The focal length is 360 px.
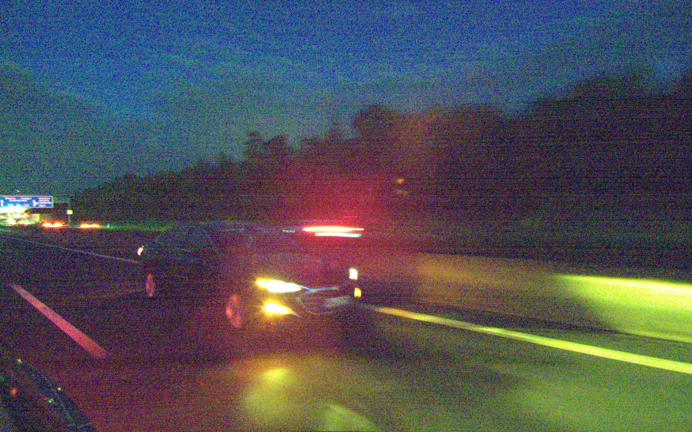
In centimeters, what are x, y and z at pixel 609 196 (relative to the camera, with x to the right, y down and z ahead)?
(1761, -116, 2359)

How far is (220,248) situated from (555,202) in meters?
24.5

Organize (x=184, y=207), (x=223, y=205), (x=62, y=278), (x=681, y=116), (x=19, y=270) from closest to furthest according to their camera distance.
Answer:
1. (x=62, y=278)
2. (x=19, y=270)
3. (x=681, y=116)
4. (x=223, y=205)
5. (x=184, y=207)

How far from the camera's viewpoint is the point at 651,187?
2276 centimetres

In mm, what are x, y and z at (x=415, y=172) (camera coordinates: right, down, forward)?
(7006, -3823, 33898)

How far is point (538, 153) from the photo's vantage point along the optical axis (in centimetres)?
2872

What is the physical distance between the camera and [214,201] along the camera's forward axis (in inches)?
2191

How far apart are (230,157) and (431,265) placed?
65.1 metres

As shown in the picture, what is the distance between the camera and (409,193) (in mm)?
33164

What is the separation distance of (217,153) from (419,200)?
50585mm

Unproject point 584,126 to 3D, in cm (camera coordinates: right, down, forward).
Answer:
(1838, -652, 2716)

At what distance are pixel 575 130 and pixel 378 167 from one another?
15.8 m

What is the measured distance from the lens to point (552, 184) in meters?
26.2

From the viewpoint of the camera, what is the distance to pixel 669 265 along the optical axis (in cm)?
490

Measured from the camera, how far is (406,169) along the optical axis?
30731mm

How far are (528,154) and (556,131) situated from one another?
10.4ft

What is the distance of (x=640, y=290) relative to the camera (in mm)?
4733

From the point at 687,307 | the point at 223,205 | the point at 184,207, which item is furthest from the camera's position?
the point at 184,207

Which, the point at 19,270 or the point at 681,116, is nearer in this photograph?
the point at 19,270

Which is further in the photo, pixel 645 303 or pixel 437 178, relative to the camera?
pixel 437 178

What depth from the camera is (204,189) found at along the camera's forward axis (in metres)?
63.6

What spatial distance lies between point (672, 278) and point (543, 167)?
77.4 feet
